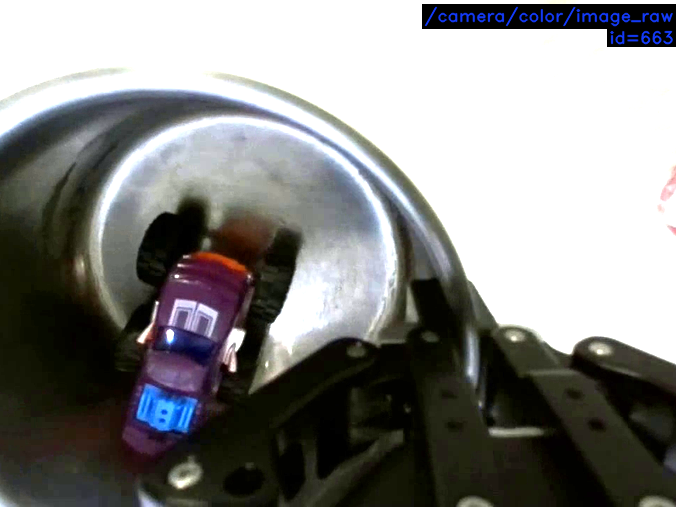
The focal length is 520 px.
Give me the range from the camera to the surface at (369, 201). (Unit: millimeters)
187
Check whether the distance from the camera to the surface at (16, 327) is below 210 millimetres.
Yes.
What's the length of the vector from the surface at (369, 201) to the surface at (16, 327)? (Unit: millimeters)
123
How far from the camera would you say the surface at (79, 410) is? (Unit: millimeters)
177
